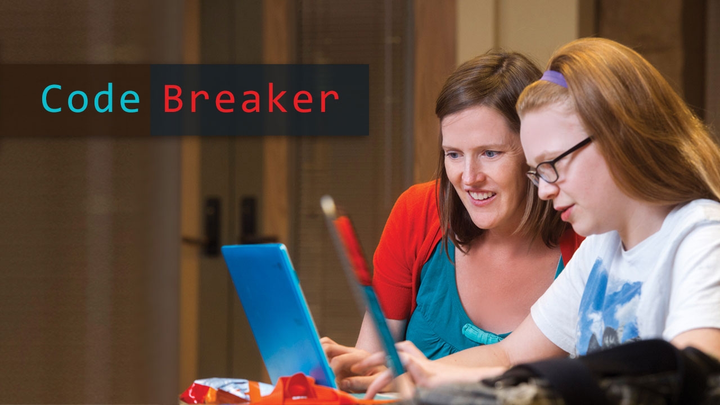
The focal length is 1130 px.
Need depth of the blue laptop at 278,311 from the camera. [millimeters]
around 1546 millimeters

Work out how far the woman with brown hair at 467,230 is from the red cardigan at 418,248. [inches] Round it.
around 4 inches

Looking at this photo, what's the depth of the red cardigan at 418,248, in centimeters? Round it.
around 204 centimeters

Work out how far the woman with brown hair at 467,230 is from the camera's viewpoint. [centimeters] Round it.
around 199 centimeters

